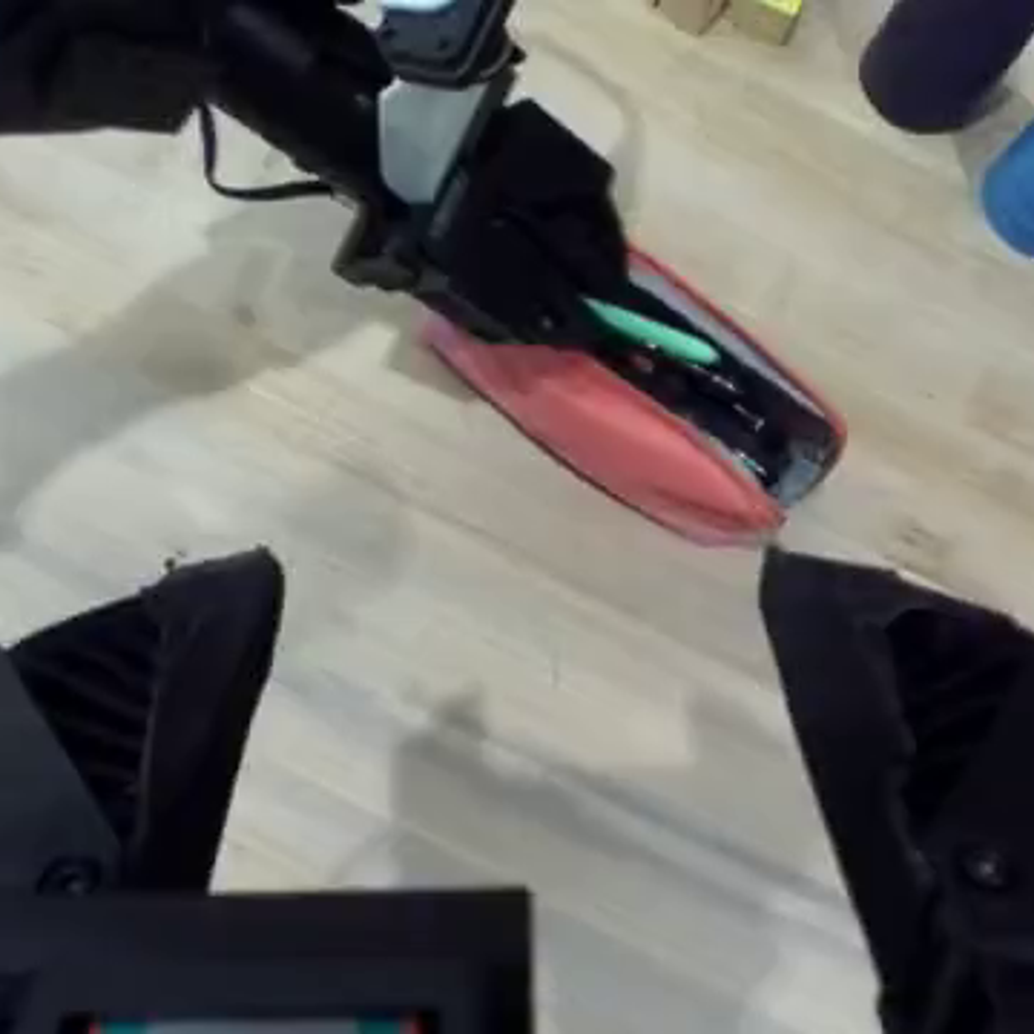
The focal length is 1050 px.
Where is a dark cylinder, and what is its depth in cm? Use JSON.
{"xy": [946, 47], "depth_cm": 56.2}
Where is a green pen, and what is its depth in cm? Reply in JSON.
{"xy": [633, 325], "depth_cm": 47.8}
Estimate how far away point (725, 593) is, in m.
0.556
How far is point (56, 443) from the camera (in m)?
0.545
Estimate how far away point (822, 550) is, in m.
0.565
